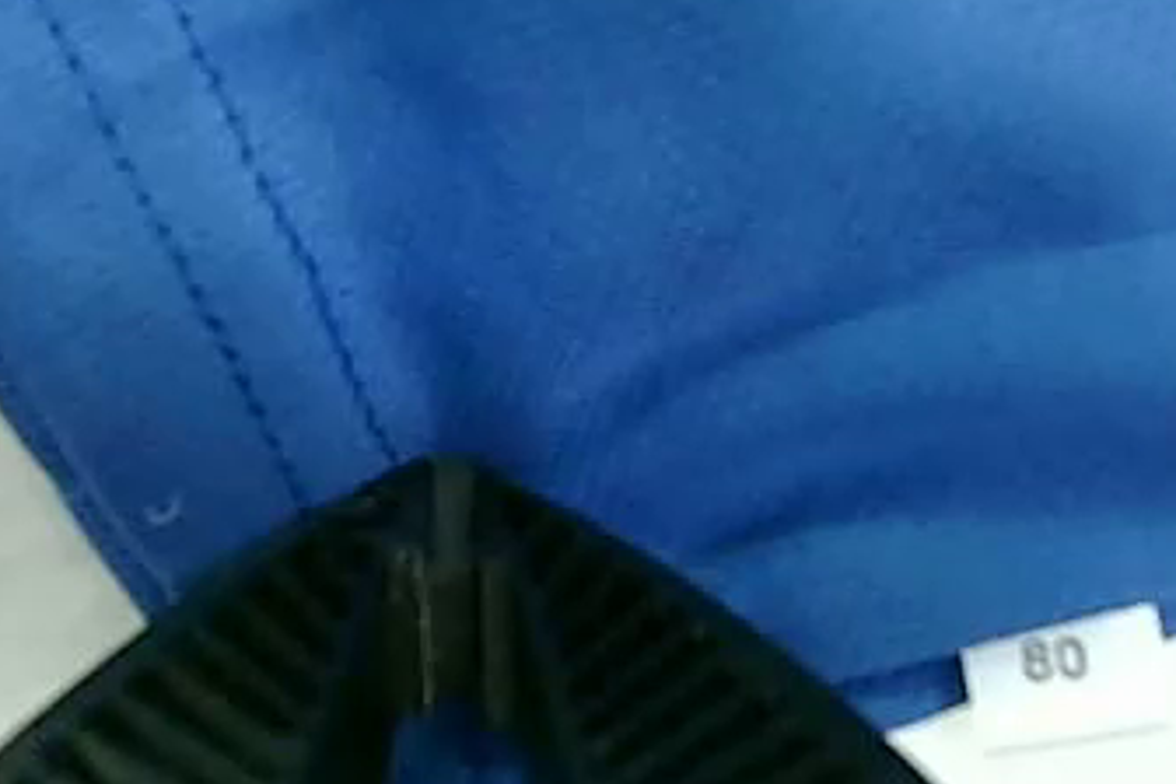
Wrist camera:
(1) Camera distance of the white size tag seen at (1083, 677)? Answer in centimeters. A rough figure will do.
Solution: 13 cm.
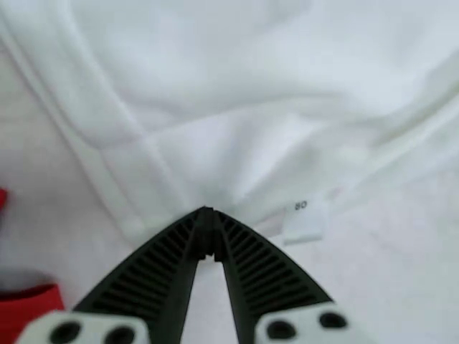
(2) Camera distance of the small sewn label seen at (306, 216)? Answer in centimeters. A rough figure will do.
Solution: 14 cm.
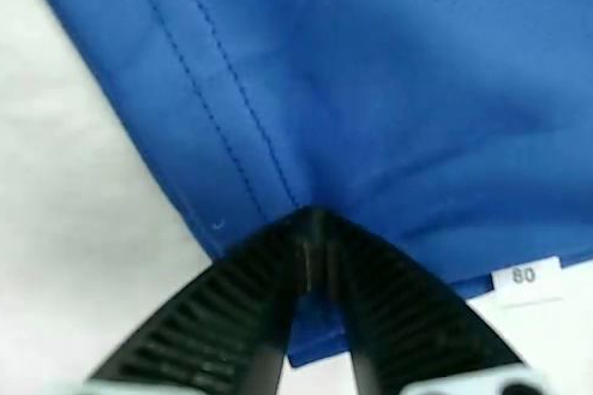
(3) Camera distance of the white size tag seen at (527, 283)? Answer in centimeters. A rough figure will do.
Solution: 13 cm.
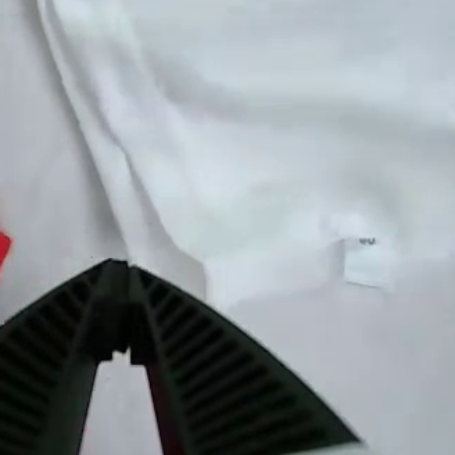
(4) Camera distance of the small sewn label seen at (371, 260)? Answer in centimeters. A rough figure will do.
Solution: 20 cm.
